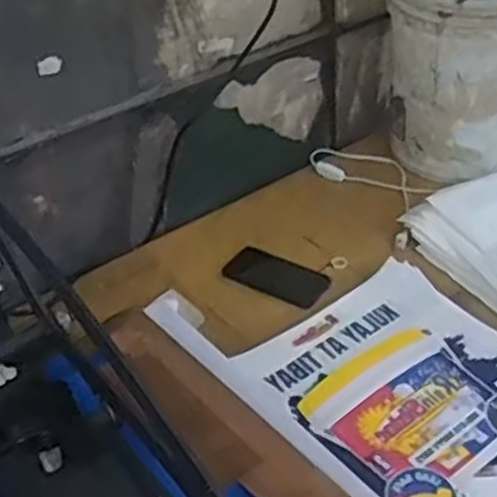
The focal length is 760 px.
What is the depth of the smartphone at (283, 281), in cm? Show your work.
Edges: (231, 259), (323, 294)
Actual size parallel to the image plane ≈ 15.6 cm
Apparent size = √((323 − 231)² + (294 − 259)²) = 98 px
Depth = focal length × actual size / apparent size = 760 × 15.6 / 98 = 121.0 cm
